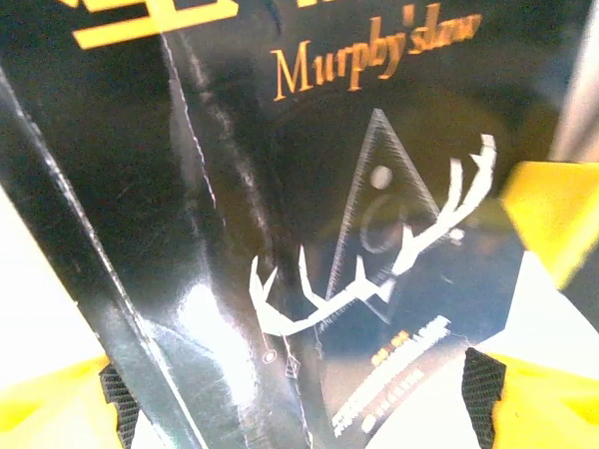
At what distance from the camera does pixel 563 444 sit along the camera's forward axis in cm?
6.0

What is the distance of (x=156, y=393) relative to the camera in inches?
3.39

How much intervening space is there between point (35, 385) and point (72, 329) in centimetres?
3.3

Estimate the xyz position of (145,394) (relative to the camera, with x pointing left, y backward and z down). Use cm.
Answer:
(3.3, -8.4, 3.7)

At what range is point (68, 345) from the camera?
0.350 ft

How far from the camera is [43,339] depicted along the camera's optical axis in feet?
0.337

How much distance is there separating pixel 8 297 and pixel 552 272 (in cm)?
13.5

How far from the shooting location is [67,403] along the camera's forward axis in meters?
0.067

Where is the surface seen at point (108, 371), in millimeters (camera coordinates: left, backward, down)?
(40, -80, 30)

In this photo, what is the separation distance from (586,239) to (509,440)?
0.051 m

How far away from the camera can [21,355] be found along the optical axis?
0.336ft

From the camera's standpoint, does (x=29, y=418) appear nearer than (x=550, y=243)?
Yes

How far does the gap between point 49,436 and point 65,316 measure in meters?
0.048

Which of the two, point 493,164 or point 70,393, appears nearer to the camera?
point 70,393

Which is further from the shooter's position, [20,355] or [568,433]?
[20,355]

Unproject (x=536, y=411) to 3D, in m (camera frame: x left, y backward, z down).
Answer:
(-0.040, -0.066, 0.032)

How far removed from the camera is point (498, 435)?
79mm

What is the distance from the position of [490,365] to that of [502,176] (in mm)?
62

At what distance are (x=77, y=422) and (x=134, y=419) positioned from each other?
0.023m

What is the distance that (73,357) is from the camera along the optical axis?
109 mm

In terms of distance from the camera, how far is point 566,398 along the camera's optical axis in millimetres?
70
